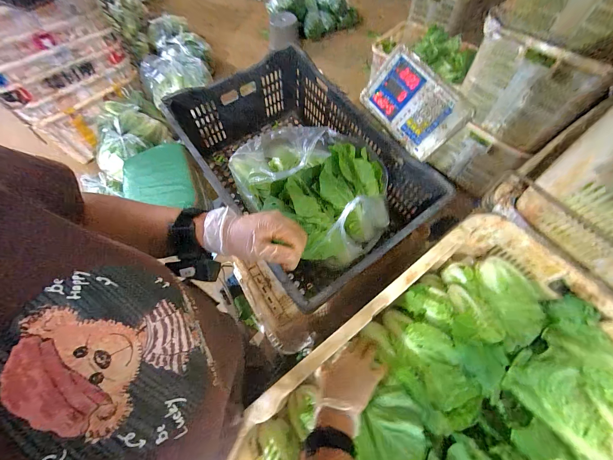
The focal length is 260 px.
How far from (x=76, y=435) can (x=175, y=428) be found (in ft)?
0.180

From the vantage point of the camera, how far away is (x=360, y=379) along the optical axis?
44.0 centimetres

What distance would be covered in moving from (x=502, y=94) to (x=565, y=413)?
1.078 metres

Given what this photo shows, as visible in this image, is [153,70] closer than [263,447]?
No

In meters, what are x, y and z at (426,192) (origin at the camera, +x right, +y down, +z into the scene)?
(0.287, -0.091, 0.616)

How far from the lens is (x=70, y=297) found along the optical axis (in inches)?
6.78

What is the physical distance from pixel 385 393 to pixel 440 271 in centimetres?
31.4

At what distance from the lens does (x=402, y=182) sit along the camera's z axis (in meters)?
0.639

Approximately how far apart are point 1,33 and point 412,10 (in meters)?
2.634

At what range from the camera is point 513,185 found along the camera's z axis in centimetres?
55.8

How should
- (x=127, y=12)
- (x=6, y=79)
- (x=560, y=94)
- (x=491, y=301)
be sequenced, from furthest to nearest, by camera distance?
(x=127, y=12)
(x=6, y=79)
(x=560, y=94)
(x=491, y=301)

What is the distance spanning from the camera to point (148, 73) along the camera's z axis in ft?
4.857

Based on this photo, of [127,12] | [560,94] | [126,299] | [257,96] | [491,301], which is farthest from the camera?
[127,12]

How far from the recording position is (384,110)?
0.653 meters

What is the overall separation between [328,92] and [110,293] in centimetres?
67.2

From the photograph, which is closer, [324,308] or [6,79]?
[324,308]

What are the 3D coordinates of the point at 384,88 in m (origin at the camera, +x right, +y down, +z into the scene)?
(0.190, -0.343, 0.625)

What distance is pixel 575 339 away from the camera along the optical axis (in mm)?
477

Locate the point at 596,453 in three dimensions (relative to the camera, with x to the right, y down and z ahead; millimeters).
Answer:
(466, 359, 414)

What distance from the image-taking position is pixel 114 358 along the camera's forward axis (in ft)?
0.583

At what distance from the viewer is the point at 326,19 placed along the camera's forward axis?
7.515 ft

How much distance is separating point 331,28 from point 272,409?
2.897 m

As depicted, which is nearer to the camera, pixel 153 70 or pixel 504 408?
pixel 504 408
